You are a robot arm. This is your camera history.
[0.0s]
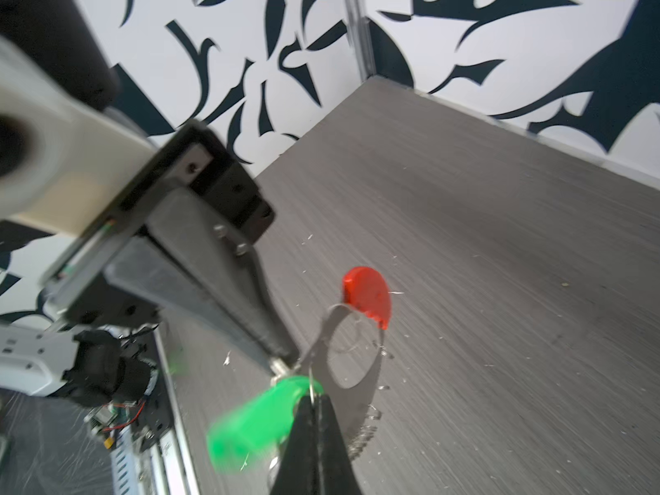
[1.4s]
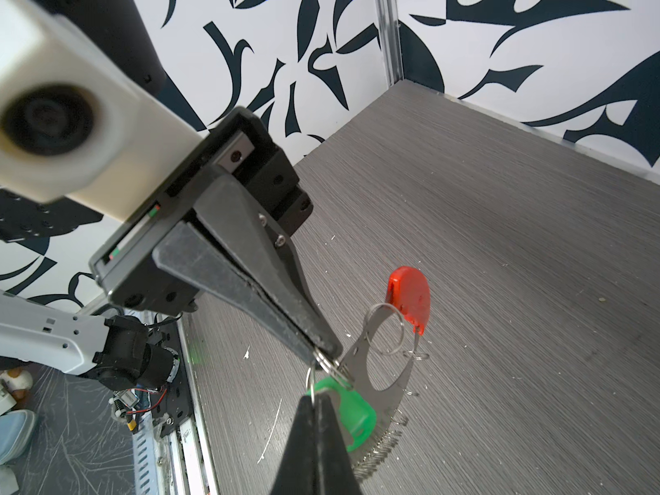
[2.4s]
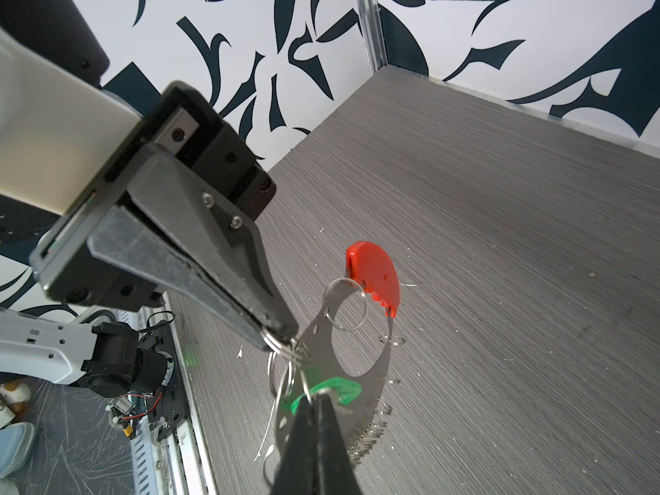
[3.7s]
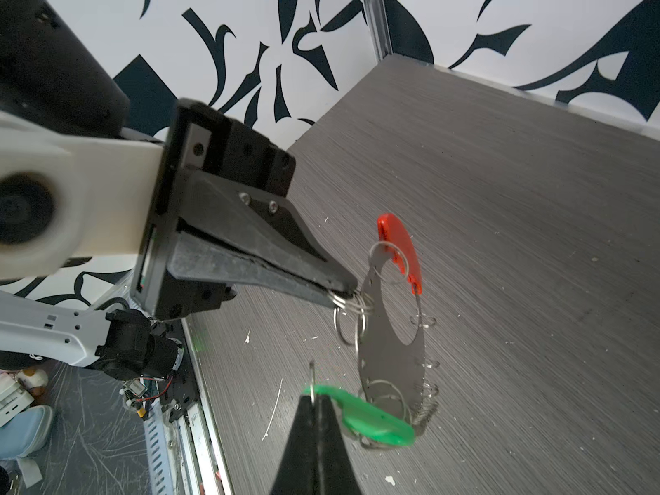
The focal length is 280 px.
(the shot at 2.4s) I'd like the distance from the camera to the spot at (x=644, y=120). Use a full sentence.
The z-distance from the camera to the spot at (x=644, y=120) is 15.6 in.

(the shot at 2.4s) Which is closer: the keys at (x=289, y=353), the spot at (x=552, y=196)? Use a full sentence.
Of the keys at (x=289, y=353) and the spot at (x=552, y=196), the camera is closer to the keys at (x=289, y=353).

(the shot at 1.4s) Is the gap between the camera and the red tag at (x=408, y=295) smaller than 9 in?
Yes

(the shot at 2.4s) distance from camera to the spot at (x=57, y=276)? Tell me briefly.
The spot at (x=57, y=276) is at a depth of 3.9 in.

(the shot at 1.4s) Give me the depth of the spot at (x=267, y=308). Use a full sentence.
Seen from the camera, the spot at (x=267, y=308) lies at a depth of 4.1 in.

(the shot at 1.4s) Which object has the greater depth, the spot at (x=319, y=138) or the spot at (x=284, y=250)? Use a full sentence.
Of the spot at (x=319, y=138) and the spot at (x=284, y=250), the more distant from the viewpoint is the spot at (x=319, y=138).

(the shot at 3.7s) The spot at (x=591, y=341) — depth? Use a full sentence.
The spot at (x=591, y=341) lies at roughly 12.1 in from the camera.

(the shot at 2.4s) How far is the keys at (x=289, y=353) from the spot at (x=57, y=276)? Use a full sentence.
A straight line from the keys at (x=289, y=353) to the spot at (x=57, y=276) would be 3.7 in long.

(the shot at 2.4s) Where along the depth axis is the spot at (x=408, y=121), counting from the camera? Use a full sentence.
The spot at (x=408, y=121) has a depth from the camera of 22.6 in.

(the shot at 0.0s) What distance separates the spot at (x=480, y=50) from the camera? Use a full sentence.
The spot at (x=480, y=50) appears at a camera distance of 19.3 in.

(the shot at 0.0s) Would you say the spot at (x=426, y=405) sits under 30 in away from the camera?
Yes

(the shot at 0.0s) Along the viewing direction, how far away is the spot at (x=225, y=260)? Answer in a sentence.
The distance from the camera to the spot at (x=225, y=260) comes out to 4.4 in.

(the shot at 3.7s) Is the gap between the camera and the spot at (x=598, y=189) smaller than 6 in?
No

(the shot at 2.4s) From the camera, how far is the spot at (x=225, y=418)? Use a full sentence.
The spot at (x=225, y=418) appears at a camera distance of 16.2 in.

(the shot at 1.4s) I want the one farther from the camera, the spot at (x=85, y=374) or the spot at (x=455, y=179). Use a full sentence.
Of the spot at (x=85, y=374) and the spot at (x=455, y=179), the more distant from the viewpoint is the spot at (x=455, y=179).

